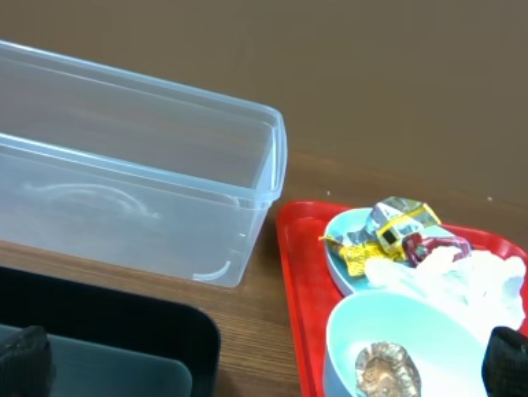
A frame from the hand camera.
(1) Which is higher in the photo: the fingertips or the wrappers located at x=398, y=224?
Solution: the wrappers located at x=398, y=224
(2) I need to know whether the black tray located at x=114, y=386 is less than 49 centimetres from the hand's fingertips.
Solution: yes
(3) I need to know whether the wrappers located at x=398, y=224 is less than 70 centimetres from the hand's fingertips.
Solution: yes
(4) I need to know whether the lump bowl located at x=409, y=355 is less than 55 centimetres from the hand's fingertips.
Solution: yes
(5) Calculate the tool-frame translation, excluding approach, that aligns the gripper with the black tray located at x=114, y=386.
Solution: 9.1 centimetres to the left, 14.3 centimetres down
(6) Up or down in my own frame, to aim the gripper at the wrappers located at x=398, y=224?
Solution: down
